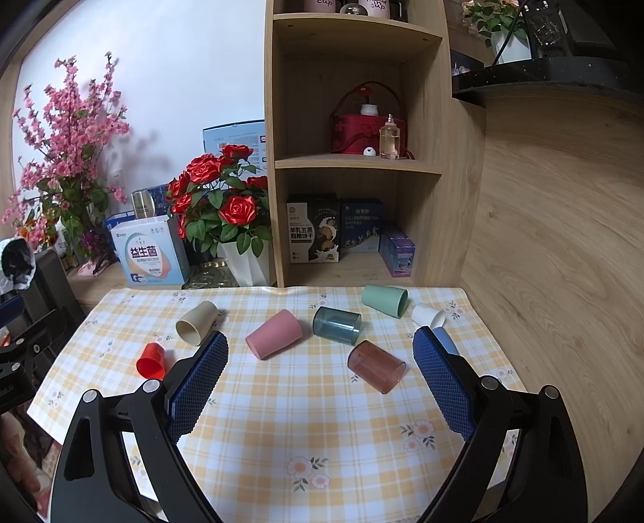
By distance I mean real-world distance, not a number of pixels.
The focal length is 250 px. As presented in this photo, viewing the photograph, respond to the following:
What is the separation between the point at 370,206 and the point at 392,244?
0.177m

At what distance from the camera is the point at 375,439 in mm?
330

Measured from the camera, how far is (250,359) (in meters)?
0.489

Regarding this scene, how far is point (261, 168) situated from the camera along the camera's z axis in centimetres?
80.2

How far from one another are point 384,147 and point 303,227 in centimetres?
37.5

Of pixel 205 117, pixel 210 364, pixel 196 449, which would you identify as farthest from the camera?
pixel 205 117

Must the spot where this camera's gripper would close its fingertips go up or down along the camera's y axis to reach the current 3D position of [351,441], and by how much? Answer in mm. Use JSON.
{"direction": "down", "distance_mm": 246}

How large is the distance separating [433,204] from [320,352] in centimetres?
47.9

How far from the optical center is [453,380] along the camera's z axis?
0.233ft

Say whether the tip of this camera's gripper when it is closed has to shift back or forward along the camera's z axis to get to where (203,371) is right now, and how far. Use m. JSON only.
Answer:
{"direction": "back", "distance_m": 0.043}

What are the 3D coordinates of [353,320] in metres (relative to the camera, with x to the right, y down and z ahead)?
(0.072, 0.109, 0.502)

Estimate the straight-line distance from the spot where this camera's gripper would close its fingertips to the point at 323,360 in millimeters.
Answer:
392

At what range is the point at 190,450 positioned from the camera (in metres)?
0.291

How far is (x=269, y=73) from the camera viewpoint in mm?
412

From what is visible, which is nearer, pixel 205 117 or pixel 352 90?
pixel 352 90

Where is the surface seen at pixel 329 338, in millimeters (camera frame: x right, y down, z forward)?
(26, 156, 530)

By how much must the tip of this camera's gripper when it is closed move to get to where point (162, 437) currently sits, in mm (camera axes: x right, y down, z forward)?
(-44, 10, -83)

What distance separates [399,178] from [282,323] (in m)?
0.680

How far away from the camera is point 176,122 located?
75.4 cm

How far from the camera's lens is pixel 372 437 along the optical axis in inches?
13.10

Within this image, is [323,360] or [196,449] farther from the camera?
[323,360]

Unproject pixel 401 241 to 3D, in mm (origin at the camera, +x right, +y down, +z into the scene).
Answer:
(274, -85, 782)

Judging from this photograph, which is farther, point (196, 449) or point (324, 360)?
point (324, 360)

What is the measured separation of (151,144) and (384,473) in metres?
1.270

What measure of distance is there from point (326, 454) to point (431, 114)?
2.630 feet

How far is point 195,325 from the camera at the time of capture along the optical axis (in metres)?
0.487

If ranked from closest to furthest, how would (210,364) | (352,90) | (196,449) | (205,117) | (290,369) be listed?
(210,364)
(196,449)
(290,369)
(352,90)
(205,117)
